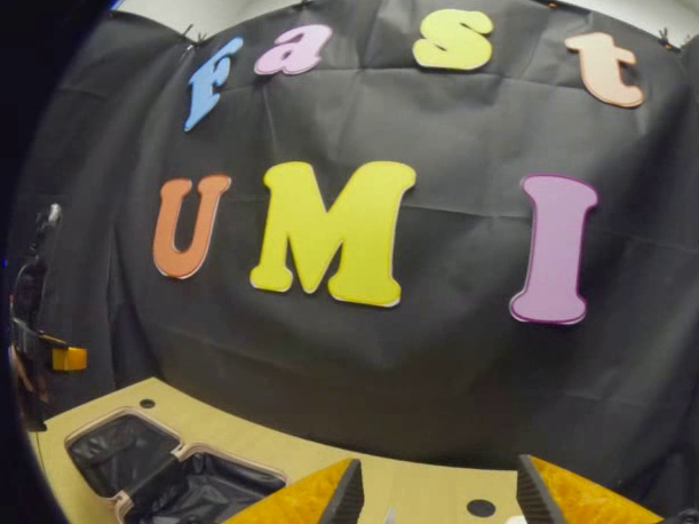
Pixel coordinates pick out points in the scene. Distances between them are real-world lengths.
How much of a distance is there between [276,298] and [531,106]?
0.711 meters

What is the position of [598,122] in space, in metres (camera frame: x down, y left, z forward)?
(-0.367, -0.488, 0.620)

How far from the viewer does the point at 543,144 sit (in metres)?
0.656

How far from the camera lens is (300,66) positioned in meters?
0.806

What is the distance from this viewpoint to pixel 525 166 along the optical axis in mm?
665

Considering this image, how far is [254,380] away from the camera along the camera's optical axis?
0.840 meters

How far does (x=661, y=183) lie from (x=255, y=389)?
42.34 inches

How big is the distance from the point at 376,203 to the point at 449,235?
162 mm

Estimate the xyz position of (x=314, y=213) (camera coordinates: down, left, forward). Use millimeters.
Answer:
(-119, 77, 792)

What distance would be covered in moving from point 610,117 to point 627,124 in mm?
42

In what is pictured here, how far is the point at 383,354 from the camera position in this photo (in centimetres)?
72.9

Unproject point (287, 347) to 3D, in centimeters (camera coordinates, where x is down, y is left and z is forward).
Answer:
(20.5, 14.1, 80.5)

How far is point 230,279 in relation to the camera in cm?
85.1

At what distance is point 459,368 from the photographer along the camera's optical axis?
688 mm

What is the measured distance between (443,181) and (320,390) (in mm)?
562

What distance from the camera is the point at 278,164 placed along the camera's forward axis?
823 mm

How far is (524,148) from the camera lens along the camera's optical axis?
668 mm

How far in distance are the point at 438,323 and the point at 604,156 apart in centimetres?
52.2
